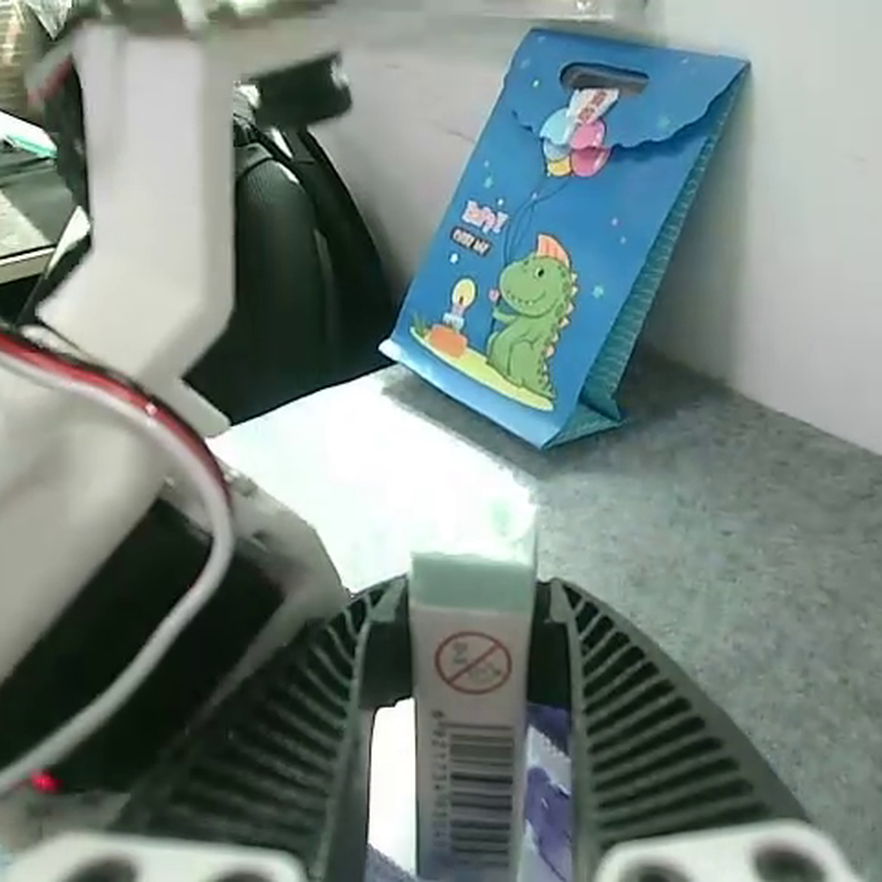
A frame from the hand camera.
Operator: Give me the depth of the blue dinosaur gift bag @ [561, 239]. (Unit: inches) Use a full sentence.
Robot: Looking through the camera, the blue dinosaur gift bag @ [561, 239] is about 20.2 inches away.
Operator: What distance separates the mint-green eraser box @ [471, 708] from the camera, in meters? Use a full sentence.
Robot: The depth of the mint-green eraser box @ [471, 708] is 0.126 meters.
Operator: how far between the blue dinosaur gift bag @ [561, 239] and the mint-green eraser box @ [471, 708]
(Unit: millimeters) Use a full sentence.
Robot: The blue dinosaur gift bag @ [561, 239] and the mint-green eraser box @ [471, 708] are 422 millimeters apart.
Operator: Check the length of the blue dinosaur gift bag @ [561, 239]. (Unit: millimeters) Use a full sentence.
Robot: The actual length of the blue dinosaur gift bag @ [561, 239] is close to 248 millimeters.
